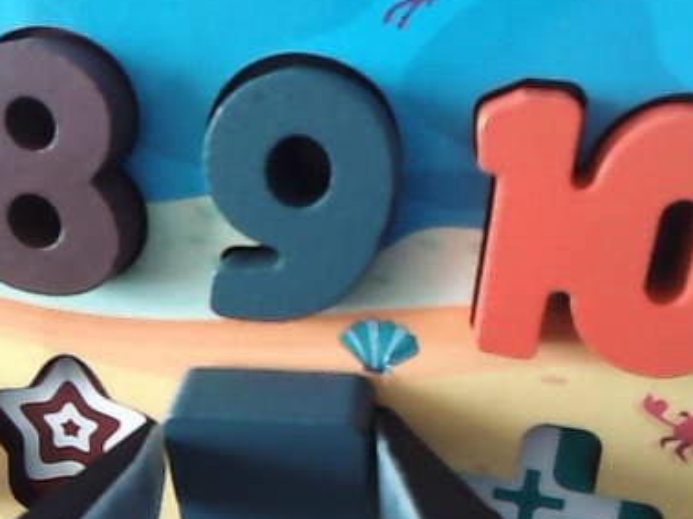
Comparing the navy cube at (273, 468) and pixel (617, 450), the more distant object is pixel (617, 450).
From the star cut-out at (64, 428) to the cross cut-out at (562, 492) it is 9.8 cm.
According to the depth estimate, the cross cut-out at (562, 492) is 15.2 cm from the camera.
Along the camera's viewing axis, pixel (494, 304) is 12.9 cm out.
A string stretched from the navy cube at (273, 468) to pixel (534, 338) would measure 4.6 cm.
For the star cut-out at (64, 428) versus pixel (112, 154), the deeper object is the star cut-out at (64, 428).
